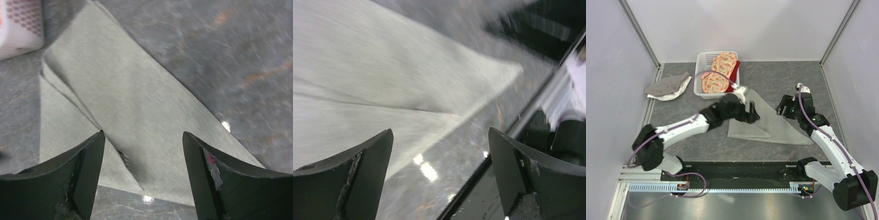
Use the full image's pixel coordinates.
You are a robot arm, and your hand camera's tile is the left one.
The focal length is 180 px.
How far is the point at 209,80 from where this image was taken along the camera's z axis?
269mm

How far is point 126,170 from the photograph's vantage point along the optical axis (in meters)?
0.31

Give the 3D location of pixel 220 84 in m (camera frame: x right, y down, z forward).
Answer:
(0.111, -0.039, 0.263)

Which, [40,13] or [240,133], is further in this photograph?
[40,13]

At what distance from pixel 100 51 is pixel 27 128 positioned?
24.2 cm

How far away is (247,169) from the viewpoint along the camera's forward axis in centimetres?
7.2

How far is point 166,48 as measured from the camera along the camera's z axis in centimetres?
28.9

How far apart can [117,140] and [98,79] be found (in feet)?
0.38

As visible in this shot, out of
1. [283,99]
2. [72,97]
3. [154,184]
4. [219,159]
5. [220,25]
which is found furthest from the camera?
[72,97]

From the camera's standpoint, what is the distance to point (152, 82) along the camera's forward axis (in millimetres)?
297

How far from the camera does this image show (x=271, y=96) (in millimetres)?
243

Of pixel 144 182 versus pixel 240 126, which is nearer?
pixel 240 126

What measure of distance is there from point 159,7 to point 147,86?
13.0cm

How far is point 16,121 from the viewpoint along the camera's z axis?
0.40 metres

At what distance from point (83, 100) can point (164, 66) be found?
0.548 ft

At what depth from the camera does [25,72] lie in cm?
39.3

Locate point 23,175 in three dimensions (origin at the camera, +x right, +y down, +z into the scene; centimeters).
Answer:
(-4.3, 2.3, 6.2)
